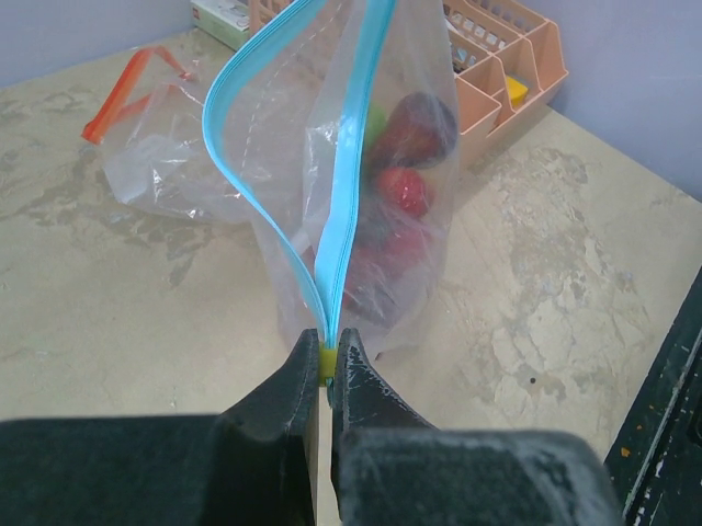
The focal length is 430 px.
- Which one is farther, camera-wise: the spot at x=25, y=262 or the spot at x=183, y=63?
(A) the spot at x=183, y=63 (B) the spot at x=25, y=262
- A
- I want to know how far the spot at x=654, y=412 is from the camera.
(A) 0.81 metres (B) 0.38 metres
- B
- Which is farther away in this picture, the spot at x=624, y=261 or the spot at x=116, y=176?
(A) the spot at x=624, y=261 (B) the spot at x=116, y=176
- A
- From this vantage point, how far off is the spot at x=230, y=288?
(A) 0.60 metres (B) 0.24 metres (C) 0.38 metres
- C
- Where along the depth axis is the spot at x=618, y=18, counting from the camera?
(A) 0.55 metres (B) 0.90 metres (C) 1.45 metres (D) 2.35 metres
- A
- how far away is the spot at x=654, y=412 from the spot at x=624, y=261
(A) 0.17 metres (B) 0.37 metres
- A
